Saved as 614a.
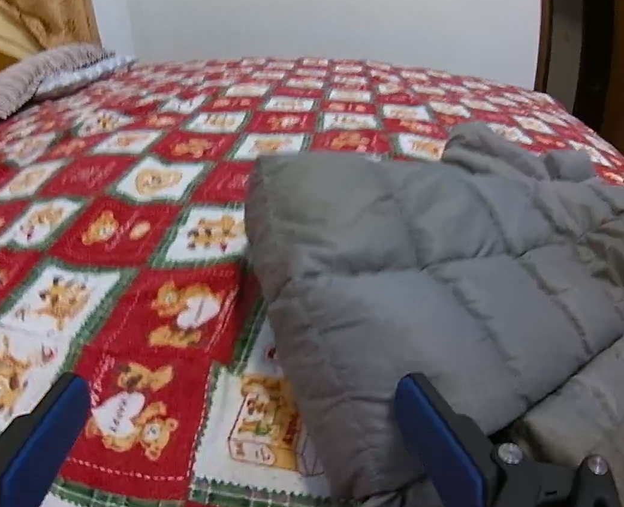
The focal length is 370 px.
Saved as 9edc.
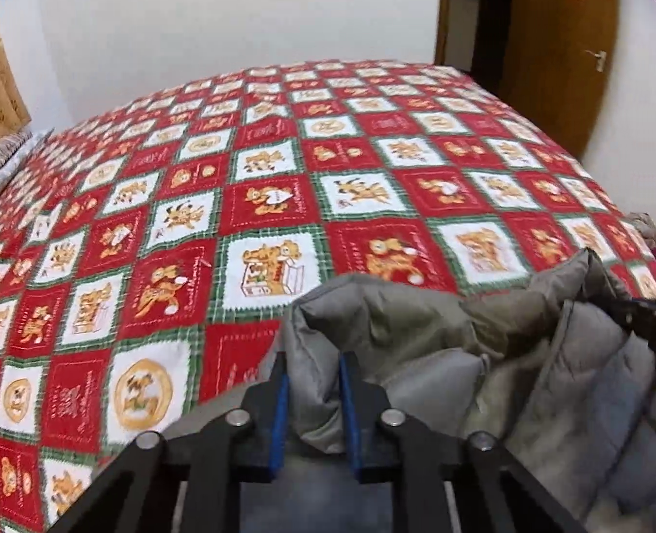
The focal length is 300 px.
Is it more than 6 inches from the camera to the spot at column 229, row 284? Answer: Yes
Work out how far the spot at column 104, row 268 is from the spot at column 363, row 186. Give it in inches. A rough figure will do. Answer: 12 inches
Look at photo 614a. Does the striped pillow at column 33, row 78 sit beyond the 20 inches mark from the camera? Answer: Yes
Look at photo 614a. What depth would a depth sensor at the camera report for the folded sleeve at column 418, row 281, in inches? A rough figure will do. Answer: 6 inches
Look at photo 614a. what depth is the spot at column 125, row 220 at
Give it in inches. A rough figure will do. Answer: 11 inches
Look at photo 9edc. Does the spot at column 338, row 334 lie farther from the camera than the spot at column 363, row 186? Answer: No
